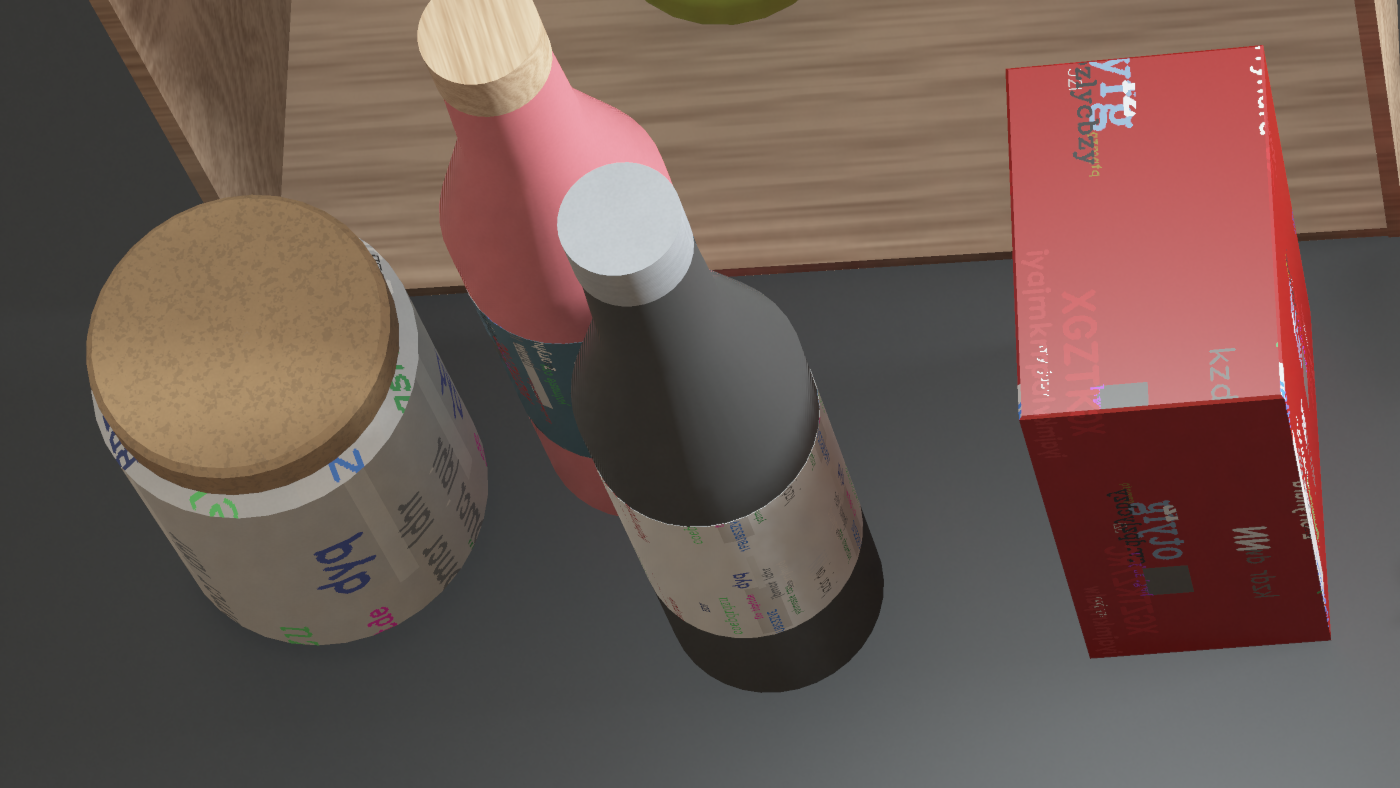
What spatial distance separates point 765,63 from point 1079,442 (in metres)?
0.252

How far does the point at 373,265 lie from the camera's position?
1.473 m

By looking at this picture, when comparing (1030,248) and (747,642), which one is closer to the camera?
(1030,248)

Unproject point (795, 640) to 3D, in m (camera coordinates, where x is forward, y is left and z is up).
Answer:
(1.498, -0.025, -0.066)

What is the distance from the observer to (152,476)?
1476 millimetres

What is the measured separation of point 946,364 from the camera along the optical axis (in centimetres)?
155.9

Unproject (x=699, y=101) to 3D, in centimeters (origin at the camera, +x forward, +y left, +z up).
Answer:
(160.1, 0.0, 8.3)

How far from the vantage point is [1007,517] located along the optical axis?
5.042 ft

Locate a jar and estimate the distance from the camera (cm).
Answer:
(286,419), 145.8 cm

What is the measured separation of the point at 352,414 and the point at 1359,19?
0.278 m

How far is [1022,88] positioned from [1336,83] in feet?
0.608

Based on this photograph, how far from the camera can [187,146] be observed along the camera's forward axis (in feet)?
4.964

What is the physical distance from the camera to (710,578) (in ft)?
4.774

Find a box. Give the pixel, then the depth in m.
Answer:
(1167, 351), 1.374 m

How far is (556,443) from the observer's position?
1524 mm

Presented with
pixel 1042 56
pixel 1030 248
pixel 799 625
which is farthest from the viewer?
pixel 1042 56

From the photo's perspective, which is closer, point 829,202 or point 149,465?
point 149,465

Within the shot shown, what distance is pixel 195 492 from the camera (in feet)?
4.827

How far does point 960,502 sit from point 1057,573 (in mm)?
35
